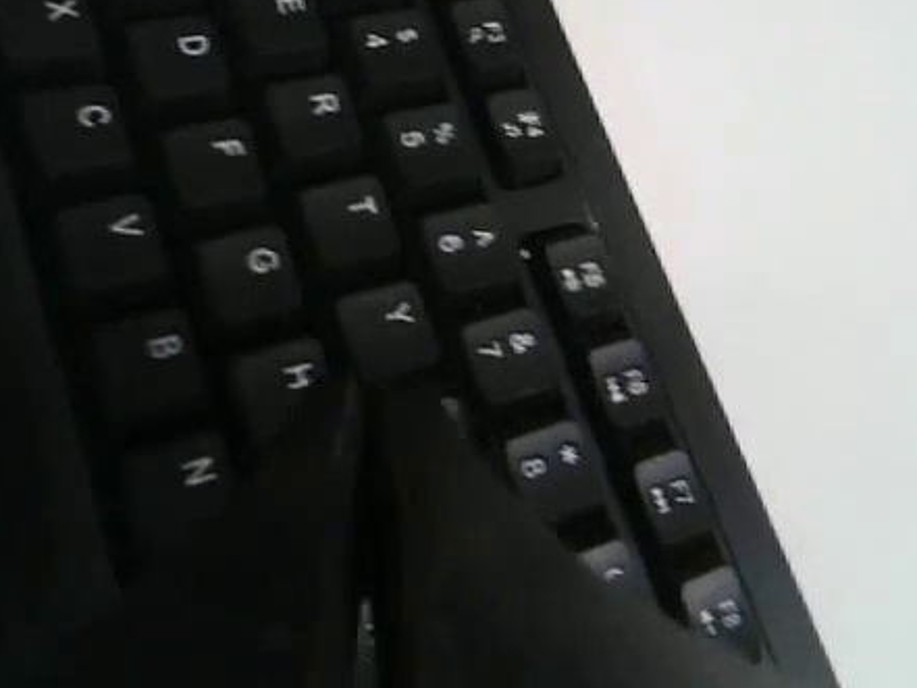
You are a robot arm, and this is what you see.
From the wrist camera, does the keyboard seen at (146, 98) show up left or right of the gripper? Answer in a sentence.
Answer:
To center on the keyboard, the arm must translate left.
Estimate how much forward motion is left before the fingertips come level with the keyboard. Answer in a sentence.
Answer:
Measured along the approach axis, the fingertips are short of the keyboard by 6.2 cm.
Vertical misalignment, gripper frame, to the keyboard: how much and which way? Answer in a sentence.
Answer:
In the wrist camera image, the vertical offset of the keyboard from the gripper's pointing line is 3.3 cm up.
